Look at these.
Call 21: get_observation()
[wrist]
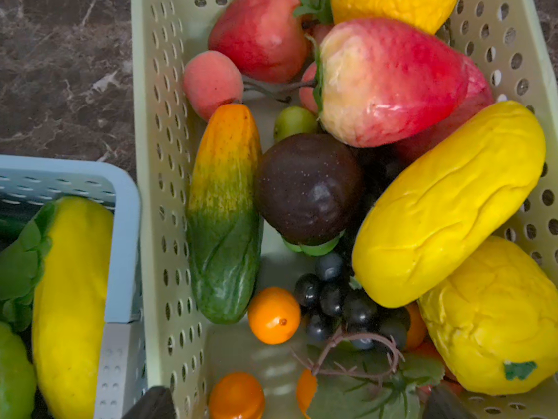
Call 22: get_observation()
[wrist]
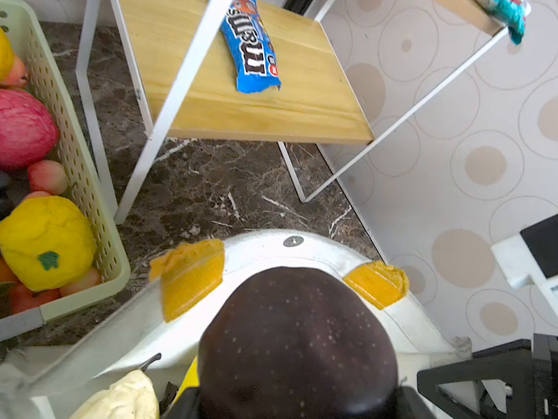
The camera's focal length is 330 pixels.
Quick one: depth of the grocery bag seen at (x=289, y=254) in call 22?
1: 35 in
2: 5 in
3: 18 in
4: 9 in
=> 4
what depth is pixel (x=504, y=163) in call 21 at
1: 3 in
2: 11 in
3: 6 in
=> 3
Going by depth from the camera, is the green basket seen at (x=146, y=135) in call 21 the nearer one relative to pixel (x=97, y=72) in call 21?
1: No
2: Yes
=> 2
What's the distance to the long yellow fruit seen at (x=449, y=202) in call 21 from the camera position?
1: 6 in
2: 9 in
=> 1
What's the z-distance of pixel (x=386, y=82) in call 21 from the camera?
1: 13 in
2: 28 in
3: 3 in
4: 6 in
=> 4
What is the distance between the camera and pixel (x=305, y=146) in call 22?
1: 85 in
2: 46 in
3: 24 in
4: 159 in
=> 3
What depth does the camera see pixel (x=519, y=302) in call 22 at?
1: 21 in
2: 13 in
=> 1
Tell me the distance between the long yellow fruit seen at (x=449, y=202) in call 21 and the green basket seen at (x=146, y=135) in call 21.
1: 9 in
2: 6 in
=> 2
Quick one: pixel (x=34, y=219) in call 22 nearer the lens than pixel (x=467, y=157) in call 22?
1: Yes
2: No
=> 1
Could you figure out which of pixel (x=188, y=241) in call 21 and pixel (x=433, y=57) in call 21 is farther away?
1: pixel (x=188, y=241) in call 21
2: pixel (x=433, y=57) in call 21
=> 1
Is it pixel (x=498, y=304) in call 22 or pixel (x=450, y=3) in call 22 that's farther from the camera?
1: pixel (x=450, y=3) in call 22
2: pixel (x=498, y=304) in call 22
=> 2
